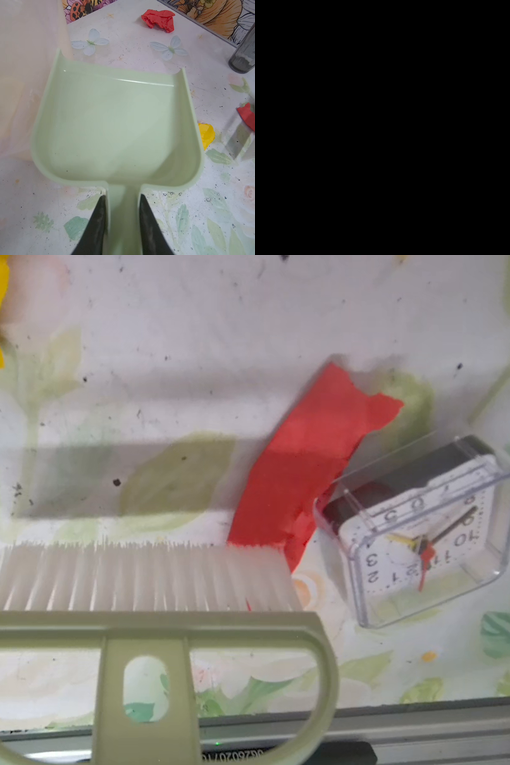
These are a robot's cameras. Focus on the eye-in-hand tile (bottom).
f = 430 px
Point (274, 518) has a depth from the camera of 0.174 m.
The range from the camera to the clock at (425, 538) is 0.175 m.
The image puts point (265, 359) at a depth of 0.155 m.
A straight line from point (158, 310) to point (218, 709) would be 0.200 m long.
